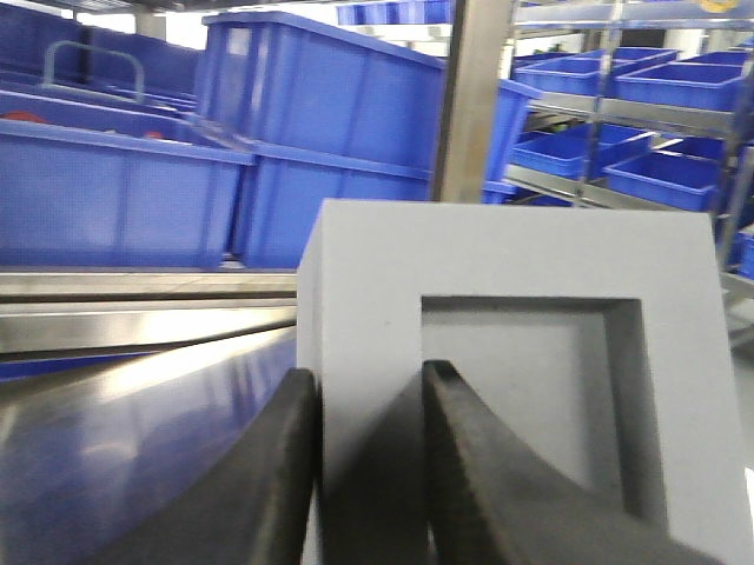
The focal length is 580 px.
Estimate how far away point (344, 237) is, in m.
0.114
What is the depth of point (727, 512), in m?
0.120
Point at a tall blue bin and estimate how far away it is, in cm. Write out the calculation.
Pixel: (291, 81)
Edges: (309, 149), (329, 26)
Apparent size = √((329 − 309)² + (149 − 26)²) = 125 px
Actual size ≈ 15.6 cm
Depth = focal length × actual size ÷ apparent size = 580 × 15.6 ÷ 125 = 72.4 cm
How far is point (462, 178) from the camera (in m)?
0.805
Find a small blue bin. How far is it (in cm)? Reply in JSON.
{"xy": [695, 85], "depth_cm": 209.5}
